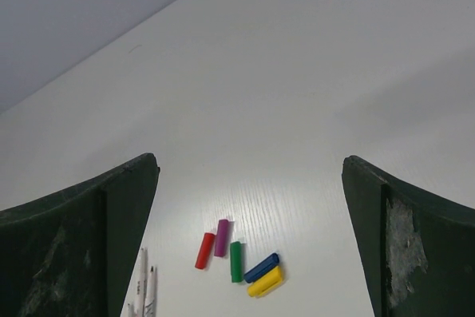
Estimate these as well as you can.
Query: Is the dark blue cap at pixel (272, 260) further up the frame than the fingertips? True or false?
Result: False.
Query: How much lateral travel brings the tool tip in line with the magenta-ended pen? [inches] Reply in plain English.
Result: From here, 1.7 in left.
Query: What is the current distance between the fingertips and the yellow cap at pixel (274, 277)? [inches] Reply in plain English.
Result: I estimate 8.5 in.
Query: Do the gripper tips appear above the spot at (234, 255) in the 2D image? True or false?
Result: True.
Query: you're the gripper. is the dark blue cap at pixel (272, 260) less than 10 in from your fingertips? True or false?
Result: True.
